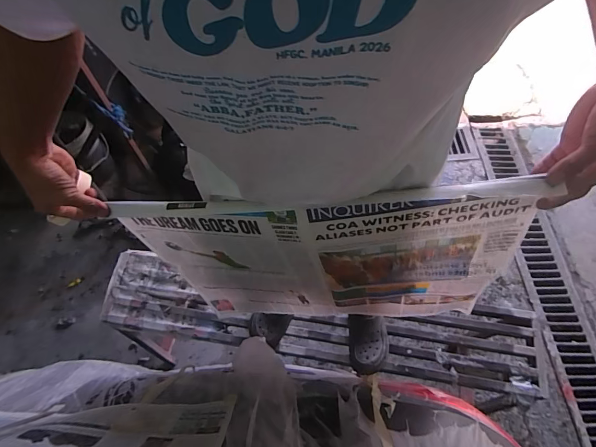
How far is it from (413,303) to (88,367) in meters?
0.699

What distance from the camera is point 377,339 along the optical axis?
105.7 cm

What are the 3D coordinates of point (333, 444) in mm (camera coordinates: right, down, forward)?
(50, 312, 501)

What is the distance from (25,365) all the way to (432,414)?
2018 millimetres

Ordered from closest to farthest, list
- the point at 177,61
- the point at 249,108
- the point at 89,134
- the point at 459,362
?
the point at 177,61
the point at 249,108
the point at 459,362
the point at 89,134

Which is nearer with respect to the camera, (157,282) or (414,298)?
(414,298)

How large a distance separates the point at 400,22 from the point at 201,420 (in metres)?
0.575

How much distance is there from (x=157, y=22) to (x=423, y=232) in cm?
42.4

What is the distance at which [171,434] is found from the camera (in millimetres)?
498

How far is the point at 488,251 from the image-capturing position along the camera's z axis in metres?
0.553

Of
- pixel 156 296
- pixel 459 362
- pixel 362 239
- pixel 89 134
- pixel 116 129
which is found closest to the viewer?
pixel 362 239

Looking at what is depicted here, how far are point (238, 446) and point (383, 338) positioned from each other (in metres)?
0.688

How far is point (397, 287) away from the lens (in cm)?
70.8

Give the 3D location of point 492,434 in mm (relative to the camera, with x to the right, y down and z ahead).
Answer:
(318, 345, 580)

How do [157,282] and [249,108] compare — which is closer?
[249,108]

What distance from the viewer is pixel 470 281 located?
67.5 cm

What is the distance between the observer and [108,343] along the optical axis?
1836 mm

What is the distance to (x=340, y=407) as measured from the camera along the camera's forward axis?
1.920ft

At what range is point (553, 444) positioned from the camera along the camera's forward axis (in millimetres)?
1533

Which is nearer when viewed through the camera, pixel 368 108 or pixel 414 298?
pixel 368 108

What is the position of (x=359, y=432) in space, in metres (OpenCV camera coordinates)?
(0.088, 0.297, 0.504)

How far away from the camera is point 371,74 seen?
0.219 m

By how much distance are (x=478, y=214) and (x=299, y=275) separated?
0.320 metres
